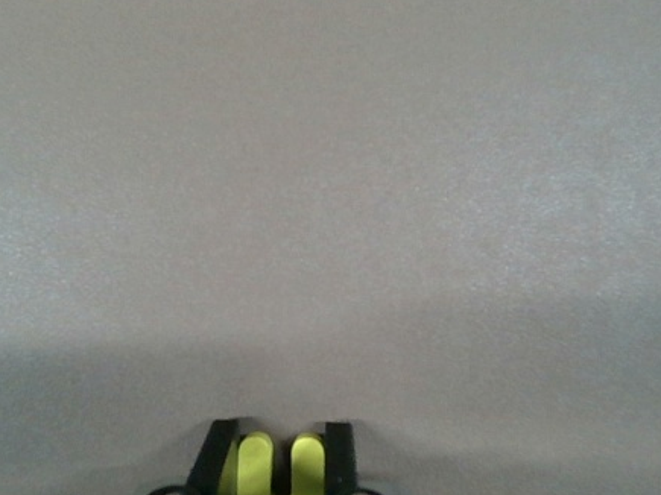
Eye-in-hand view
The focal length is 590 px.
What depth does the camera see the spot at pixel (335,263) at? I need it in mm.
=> 162 mm
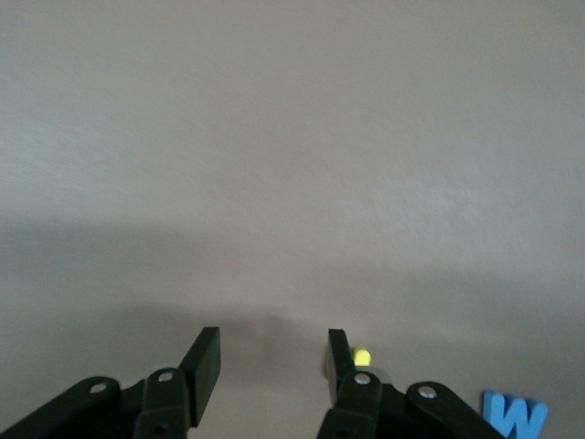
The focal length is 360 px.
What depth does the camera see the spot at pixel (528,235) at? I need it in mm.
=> 231 mm
